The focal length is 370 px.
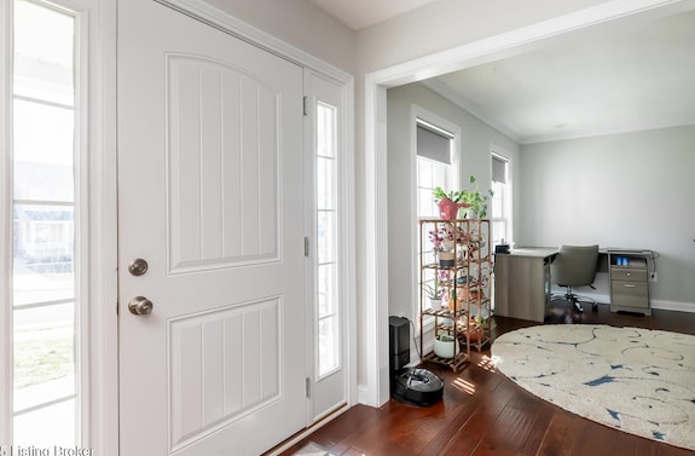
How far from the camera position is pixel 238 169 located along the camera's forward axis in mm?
1762

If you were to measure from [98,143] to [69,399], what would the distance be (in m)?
0.88

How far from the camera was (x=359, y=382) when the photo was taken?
8.22 ft

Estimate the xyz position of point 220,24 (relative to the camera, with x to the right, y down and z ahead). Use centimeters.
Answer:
(-58, -92, 167)

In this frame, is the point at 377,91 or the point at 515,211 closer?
the point at 377,91

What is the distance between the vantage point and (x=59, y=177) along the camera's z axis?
124 cm

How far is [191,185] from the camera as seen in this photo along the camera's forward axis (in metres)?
1.58

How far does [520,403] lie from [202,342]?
207 centimetres

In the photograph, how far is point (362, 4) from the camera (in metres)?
2.18

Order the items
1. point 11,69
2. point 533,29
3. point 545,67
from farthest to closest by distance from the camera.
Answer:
point 545,67
point 533,29
point 11,69

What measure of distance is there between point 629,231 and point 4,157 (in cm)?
656

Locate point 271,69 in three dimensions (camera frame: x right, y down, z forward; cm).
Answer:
(-40, -83, 192)

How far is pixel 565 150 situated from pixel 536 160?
43 cm

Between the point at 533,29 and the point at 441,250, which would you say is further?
the point at 441,250

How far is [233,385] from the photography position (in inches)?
69.1

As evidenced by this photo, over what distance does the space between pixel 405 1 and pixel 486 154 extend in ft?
9.75

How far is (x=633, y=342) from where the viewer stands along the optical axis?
3602 mm

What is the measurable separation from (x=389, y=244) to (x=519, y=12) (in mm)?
1763

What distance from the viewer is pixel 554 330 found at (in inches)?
157

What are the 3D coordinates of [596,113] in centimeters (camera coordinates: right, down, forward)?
(306, -141, 449)

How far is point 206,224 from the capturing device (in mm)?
1634

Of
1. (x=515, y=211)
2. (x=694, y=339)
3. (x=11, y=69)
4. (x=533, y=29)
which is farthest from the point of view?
(x=515, y=211)

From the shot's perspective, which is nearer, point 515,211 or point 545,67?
point 545,67
